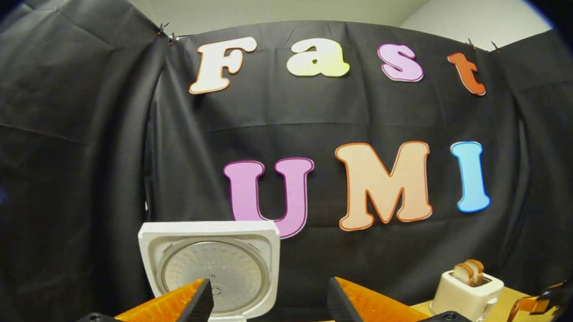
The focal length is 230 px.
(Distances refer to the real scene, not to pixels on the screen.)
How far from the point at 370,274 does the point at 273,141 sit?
0.60m

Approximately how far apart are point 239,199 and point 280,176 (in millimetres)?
160

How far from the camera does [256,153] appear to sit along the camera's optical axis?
74.9 centimetres

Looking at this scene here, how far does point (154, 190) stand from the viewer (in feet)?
2.24

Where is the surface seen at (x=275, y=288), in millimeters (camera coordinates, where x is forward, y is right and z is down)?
(358, -18, 267)

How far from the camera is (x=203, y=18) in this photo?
86.8 cm

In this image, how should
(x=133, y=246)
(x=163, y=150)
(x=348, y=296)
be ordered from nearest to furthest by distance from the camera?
1. (x=348, y=296)
2. (x=133, y=246)
3. (x=163, y=150)

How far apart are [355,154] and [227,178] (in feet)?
1.41

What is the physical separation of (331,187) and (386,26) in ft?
2.75

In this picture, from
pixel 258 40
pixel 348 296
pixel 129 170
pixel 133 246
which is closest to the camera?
pixel 348 296

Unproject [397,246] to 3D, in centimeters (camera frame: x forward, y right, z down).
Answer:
(63.4, 37.3, 31.0)

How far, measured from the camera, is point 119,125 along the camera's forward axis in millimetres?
595

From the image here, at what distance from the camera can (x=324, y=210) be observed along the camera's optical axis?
0.67 m

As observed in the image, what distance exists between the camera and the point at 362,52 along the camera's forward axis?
741 mm

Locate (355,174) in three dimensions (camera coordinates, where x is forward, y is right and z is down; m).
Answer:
(0.662, 0.208, 0.043)

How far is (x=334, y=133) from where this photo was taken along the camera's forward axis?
702mm

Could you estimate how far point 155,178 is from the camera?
2.258ft

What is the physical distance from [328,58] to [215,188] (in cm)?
67.9

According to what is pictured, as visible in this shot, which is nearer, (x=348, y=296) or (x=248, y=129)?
(x=348, y=296)

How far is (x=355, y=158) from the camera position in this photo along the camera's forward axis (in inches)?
26.29

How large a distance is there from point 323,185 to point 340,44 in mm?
621

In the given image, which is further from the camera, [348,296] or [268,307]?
[268,307]

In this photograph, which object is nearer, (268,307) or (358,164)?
(268,307)
